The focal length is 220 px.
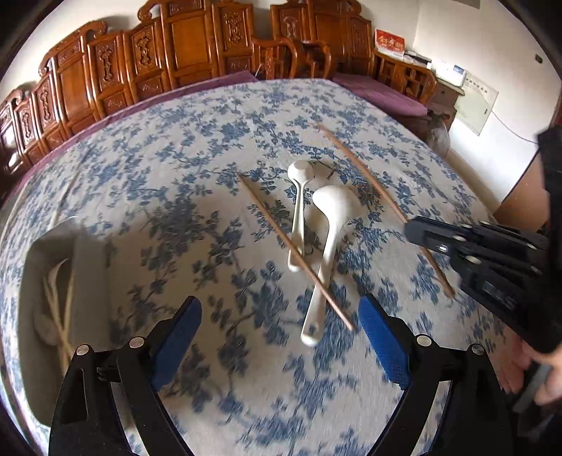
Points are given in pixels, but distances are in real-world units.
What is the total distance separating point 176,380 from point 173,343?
0.290ft

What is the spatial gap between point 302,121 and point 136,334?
386 mm

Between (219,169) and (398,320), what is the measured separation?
25.0 cm

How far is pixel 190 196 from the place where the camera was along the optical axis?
231 mm

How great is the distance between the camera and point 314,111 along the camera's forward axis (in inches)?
14.64

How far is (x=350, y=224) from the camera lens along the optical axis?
21.5 cm

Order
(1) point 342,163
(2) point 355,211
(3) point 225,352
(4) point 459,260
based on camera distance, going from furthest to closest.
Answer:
(1) point 342,163, (2) point 355,211, (3) point 225,352, (4) point 459,260

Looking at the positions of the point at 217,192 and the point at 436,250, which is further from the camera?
the point at 217,192

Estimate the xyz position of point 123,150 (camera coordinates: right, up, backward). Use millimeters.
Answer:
(-295, 165, -301)

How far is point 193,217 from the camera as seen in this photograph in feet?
0.703

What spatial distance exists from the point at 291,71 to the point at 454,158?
1441 mm

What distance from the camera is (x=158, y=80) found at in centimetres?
75.9

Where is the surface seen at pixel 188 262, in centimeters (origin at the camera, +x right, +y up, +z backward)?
(-8.5, -2.2, -18.5)

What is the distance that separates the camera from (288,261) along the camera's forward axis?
0.189 metres

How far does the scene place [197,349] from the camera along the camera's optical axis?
14.4 cm

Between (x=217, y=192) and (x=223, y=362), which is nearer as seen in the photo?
(x=223, y=362)

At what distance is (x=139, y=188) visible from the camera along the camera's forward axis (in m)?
0.240
